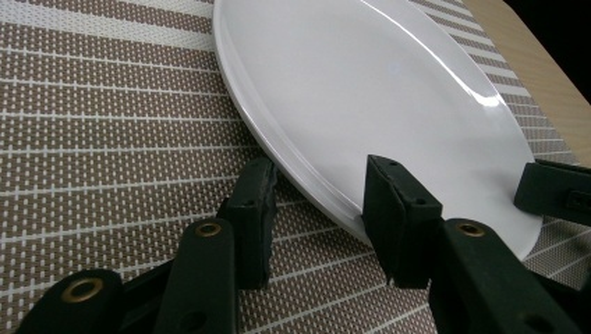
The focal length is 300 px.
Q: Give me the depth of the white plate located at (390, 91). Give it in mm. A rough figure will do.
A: 178
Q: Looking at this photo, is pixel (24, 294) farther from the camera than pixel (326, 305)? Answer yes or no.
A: No.
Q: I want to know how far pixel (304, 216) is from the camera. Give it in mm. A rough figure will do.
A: 118
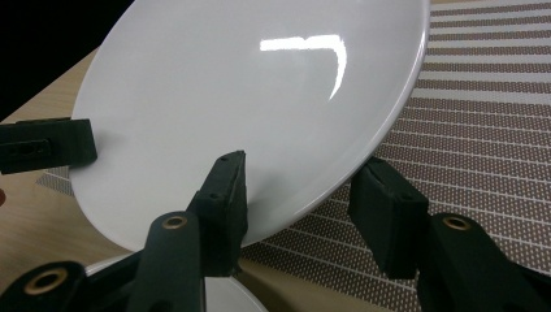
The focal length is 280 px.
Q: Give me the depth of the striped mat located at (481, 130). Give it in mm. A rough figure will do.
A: 181
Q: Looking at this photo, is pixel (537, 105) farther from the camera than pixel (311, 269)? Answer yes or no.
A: Yes.
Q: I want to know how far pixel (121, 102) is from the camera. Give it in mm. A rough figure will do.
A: 181
